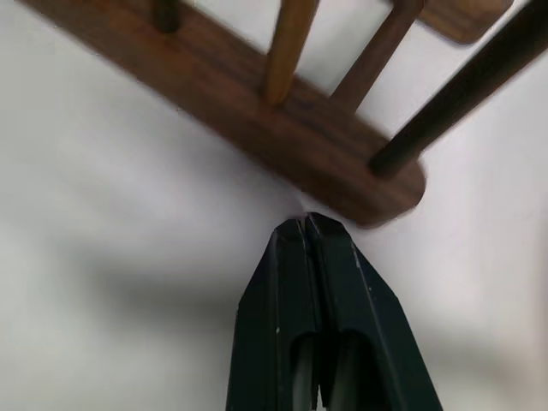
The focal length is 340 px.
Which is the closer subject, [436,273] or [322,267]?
[322,267]

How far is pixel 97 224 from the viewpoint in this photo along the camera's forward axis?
0.318ft

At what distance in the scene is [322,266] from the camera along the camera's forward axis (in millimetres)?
68

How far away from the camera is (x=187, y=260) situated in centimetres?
9.8

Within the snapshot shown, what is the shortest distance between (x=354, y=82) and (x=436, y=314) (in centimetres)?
7.9

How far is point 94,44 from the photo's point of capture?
10.0 cm

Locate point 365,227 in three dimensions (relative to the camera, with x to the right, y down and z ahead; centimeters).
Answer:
(2.9, 0.7, 10.3)

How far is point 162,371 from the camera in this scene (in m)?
0.088

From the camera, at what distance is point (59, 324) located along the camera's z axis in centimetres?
8.9

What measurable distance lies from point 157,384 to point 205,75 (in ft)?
0.270

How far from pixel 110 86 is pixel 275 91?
5.8cm

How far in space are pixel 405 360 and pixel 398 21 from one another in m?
0.124

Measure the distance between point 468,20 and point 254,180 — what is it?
0.374ft

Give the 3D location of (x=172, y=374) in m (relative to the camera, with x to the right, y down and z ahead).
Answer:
(-0.025, 0.044, 0.087)

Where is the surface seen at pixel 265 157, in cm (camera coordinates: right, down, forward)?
(-0.1, -1.4, 9.8)

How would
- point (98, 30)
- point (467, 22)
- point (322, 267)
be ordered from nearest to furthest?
point (322, 267), point (98, 30), point (467, 22)

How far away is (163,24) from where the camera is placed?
0.293 feet

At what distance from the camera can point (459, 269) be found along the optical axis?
0.365 feet

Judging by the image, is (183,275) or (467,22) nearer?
(183,275)

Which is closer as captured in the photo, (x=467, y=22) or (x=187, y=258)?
(x=187, y=258)

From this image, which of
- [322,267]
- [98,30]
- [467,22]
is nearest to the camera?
[322,267]

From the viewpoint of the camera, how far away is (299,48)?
0.073 meters
